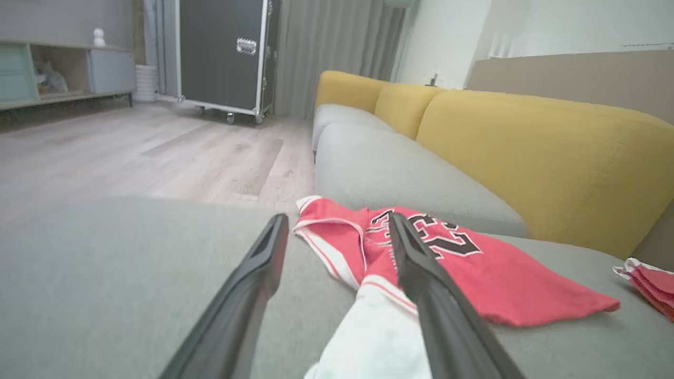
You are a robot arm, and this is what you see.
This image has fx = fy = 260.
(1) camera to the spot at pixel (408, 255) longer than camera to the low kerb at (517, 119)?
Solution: not in frame
(2) If you measured from the camera, would the spot at pixel (524, 161) or the jersey at (474, 274) be closer?
Solution: the jersey at (474, 274)
